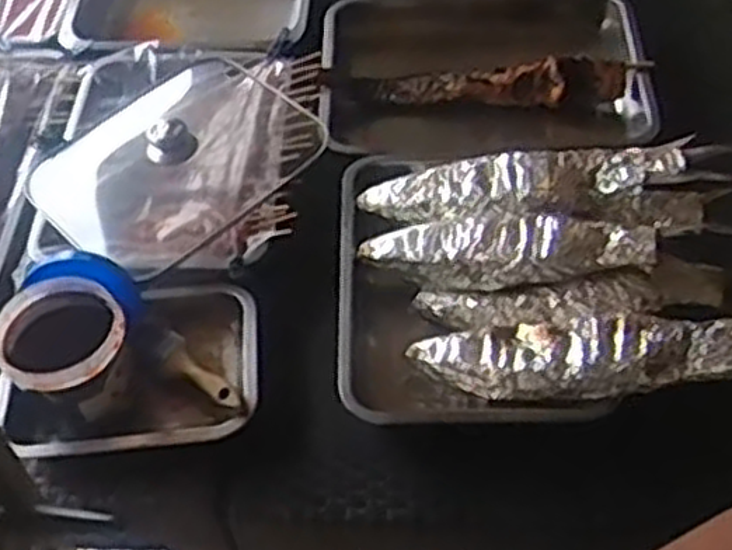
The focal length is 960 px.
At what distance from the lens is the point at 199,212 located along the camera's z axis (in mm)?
1065

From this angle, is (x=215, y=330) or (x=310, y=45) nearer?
(x=215, y=330)

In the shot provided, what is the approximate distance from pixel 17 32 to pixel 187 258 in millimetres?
519

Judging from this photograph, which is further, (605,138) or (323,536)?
(605,138)

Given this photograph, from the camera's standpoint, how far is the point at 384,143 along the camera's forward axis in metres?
1.272

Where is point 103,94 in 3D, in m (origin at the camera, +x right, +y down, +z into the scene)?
(-0.336, -0.230, 1.220)

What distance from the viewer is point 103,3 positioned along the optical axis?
138.6cm

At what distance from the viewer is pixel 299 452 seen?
92.6 centimetres

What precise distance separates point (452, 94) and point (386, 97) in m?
0.085

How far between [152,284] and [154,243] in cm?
6.3

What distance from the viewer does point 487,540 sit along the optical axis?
0.932m

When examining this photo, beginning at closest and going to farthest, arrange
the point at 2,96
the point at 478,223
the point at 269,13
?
the point at 478,223
the point at 2,96
the point at 269,13

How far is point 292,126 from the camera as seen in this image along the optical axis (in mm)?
1132

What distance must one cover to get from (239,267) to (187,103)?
0.300 meters

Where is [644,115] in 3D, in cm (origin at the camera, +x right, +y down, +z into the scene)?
(35.3, -20.2, 123.8)

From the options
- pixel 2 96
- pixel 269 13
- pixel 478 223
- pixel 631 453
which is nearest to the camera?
pixel 631 453

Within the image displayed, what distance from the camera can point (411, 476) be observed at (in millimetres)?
930

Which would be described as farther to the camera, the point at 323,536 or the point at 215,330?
the point at 215,330

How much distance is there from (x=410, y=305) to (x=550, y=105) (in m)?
0.374

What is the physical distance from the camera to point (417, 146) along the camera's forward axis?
1279 millimetres

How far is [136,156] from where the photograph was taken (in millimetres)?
1114

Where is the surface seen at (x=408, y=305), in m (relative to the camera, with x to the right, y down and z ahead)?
(0.046, 0.033, 1.045)

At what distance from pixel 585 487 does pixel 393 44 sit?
2.422 feet
